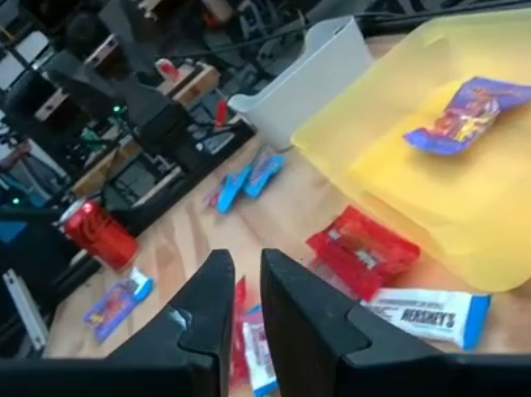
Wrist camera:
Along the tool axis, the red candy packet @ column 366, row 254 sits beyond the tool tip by nineteen centimetres.
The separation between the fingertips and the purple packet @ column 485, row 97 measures thirty-five centimetres.
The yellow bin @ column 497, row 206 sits sixteen centimetres from the gripper's fingertips.
